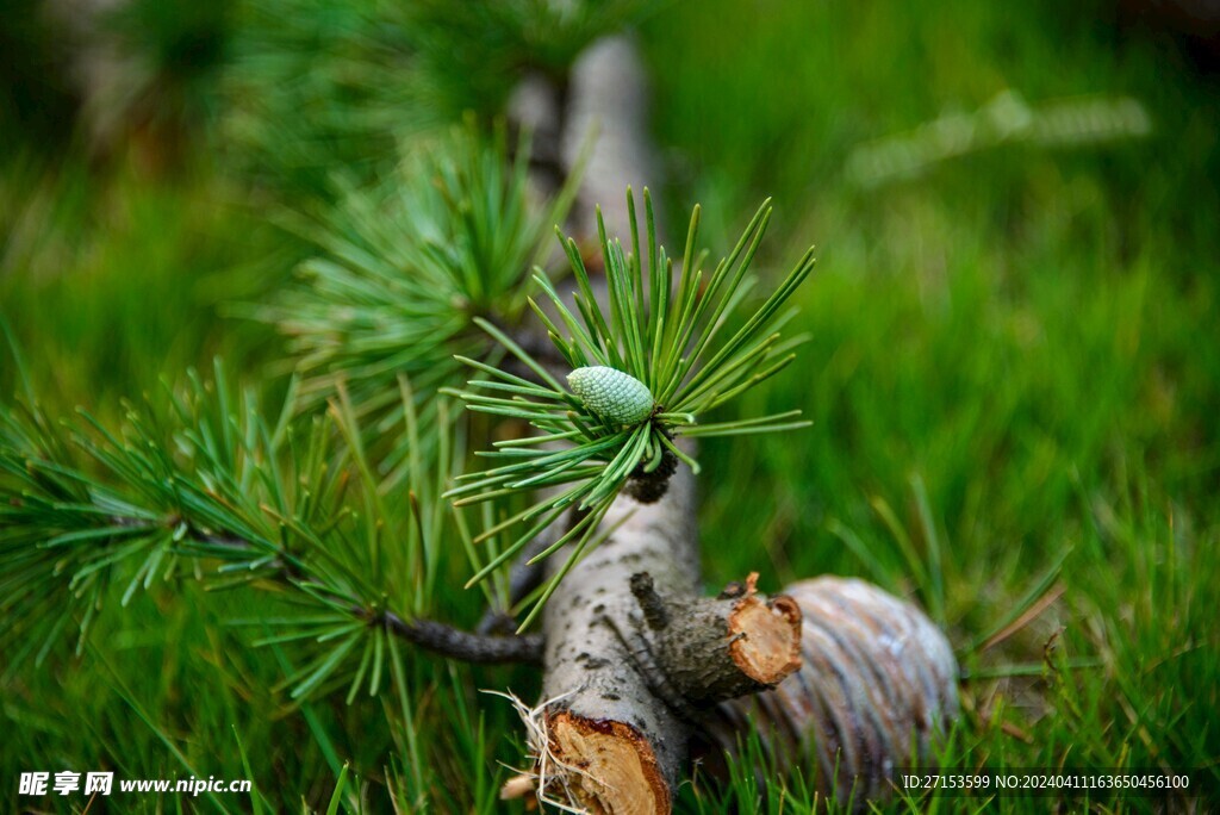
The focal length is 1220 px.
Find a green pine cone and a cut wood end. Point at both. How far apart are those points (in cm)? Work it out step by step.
Green pine cone: pixel (611, 394), depth ≈ 19.2 cm
Cut wood end: pixel (765, 638), depth ≈ 21.5 cm
Offset in the image plane ≈ 5.1 cm
Depth offset = 21.5 − 19.2 = 2.3 cm
Distance = √(offset in the image plane² + depth offset²) = √(5.1² + 2.3²) = 5.6 cm
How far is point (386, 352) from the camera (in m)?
0.27
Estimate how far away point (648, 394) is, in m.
0.20
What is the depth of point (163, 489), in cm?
23.0
